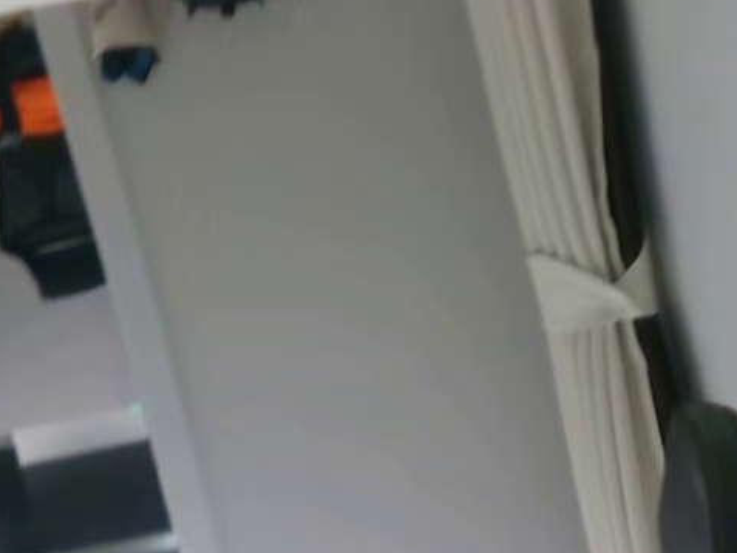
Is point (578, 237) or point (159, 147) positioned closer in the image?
point (578, 237)

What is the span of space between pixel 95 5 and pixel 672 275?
0.95 meters

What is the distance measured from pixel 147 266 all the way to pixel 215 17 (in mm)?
413

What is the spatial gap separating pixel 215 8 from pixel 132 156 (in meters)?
0.27

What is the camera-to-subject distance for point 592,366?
1309 millimetres

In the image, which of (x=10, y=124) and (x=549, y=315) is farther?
(x=10, y=124)

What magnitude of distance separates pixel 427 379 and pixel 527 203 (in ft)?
1.22

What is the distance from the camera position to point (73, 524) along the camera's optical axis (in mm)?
4555

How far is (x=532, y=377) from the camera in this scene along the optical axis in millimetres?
1507

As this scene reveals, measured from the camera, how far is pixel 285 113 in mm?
1476

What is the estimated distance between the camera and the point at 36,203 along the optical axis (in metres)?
3.65

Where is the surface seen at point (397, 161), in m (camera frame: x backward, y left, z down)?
(-1.467, -0.046, -0.180)

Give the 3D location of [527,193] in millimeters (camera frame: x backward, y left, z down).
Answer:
(-1303, -221, -115)

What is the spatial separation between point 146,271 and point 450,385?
0.53 meters

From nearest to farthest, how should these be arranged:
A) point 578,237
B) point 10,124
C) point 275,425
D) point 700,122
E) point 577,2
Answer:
point 700,122 → point 577,2 → point 578,237 → point 275,425 → point 10,124

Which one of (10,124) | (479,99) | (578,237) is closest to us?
(578,237)

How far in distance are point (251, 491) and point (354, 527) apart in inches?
7.23

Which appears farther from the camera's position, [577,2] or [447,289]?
[447,289]

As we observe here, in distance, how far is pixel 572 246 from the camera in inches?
49.29

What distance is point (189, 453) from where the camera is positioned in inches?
63.63

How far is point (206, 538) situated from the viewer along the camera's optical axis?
1.64 metres

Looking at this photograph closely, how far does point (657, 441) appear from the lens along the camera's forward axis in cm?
131.2

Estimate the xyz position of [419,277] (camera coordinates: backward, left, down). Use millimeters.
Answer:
(-1500, -81, 1)
